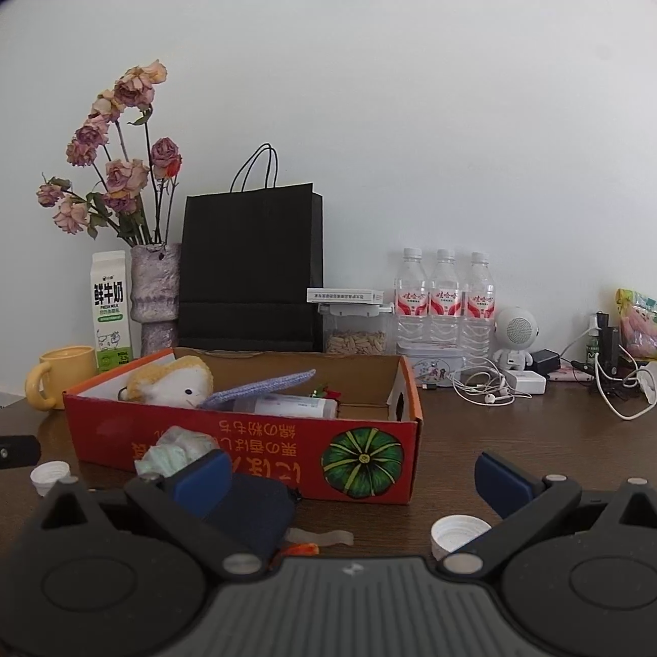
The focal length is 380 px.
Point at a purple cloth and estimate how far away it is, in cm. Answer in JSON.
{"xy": [220, 400], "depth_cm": 25.8}
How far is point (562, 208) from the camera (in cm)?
63.8
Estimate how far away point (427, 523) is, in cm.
25.4
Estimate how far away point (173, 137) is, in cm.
66.5
